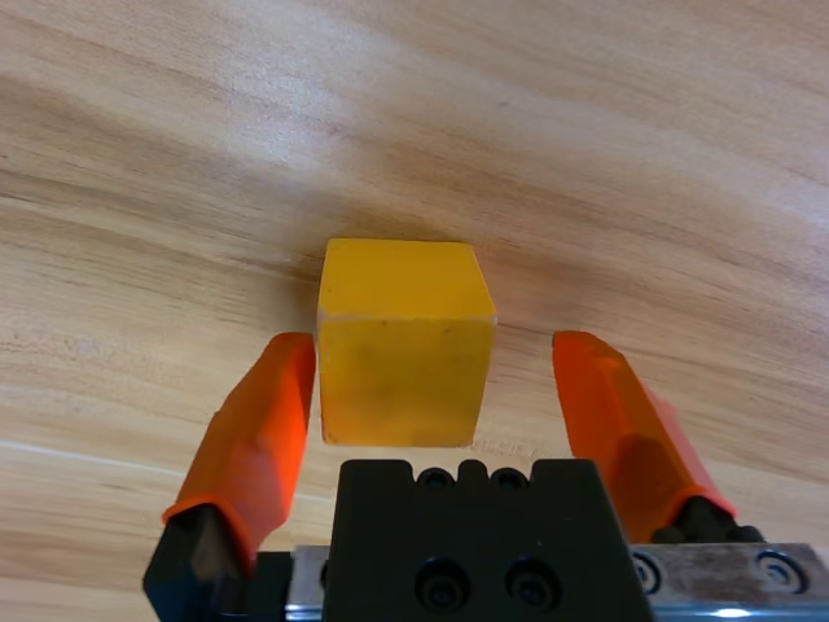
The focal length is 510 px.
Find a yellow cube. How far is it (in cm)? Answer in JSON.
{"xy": [407, 318], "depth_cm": 10.6}
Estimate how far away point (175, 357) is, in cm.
15.9
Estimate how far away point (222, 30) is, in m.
0.110
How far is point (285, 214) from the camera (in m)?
0.134
